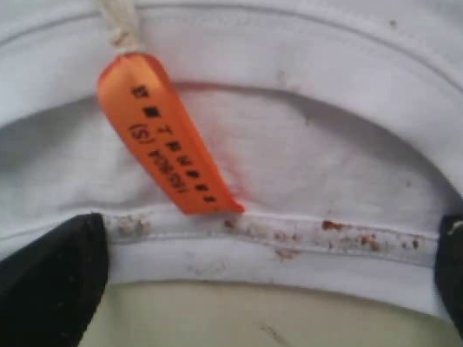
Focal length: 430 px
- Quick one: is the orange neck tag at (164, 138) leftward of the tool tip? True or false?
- True
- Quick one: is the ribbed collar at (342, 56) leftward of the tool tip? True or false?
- False
